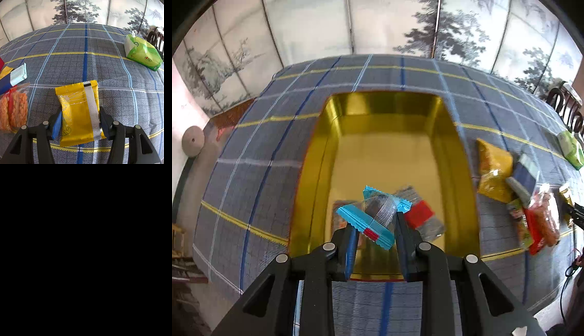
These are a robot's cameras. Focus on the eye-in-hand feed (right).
1. Please compute the straight-line distance between the blue packet located at (370, 219) and the yellow packet located at (493, 168).
about 0.194 m
2. Is the blue packet located at (370, 219) more remote from the camera than the checked tablecloth located at (257, 155)? Yes or no?
no
3. What distance is the golden tin located at (321, 165) from the camera at?
about 0.206 m
